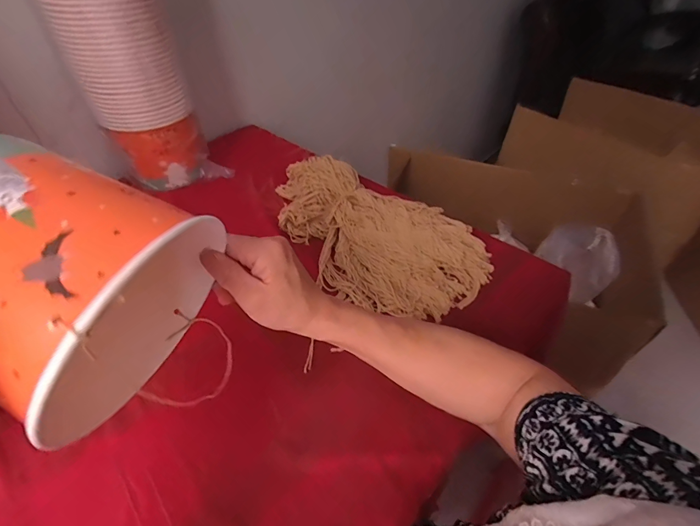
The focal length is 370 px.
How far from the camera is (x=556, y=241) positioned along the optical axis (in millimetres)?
619

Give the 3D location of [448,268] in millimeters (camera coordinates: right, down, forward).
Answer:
(150, 9, 569)

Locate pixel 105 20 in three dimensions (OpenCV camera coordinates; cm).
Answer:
(-35.7, -35.4, 54.4)

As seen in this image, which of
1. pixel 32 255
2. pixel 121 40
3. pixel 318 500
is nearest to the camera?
pixel 32 255

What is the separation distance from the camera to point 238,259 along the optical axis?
0.310 m

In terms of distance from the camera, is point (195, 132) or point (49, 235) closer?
point (49, 235)

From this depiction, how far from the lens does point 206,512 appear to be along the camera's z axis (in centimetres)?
35.4

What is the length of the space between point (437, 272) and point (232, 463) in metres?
0.361

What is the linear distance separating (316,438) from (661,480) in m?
0.293

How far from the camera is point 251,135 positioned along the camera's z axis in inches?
36.43

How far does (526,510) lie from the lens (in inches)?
10.39

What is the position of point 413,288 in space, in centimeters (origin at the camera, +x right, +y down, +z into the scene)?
(8.9, 3.5, 52.2)

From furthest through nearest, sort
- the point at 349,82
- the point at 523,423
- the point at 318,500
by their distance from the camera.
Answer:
1. the point at 349,82
2. the point at 318,500
3. the point at 523,423

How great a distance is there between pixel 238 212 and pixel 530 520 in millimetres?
619

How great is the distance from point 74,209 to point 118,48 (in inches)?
20.33

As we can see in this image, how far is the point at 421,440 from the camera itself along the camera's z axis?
0.389 meters

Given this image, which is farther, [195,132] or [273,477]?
[195,132]

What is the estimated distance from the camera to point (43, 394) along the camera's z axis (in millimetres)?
173

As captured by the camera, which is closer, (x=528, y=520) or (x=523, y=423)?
(x=528, y=520)

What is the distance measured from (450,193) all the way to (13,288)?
3.934 ft

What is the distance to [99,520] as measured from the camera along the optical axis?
0.350m

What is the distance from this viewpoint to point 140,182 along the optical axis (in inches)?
29.29

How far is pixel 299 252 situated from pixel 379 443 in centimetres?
32.6
